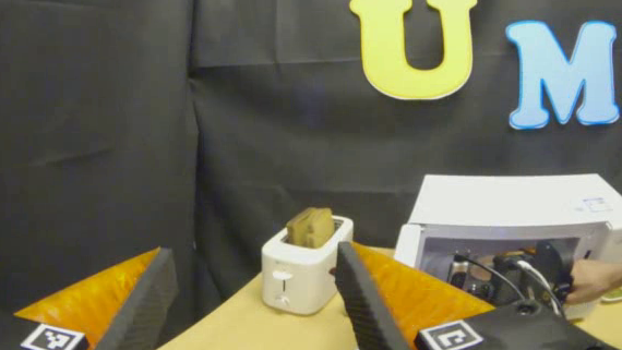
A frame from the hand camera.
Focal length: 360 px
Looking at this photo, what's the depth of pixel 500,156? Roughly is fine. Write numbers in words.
Eight hundred sixty-one millimetres.
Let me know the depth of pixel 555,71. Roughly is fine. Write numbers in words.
Seven hundred forty-four millimetres.
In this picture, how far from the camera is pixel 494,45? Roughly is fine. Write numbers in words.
Seven hundred eighty-eight millimetres.
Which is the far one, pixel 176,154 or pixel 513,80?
Pixel 176,154.
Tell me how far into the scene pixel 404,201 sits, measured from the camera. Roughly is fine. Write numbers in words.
Nine hundred forty-one millimetres.
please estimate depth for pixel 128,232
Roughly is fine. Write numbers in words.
Eight hundred twenty millimetres.
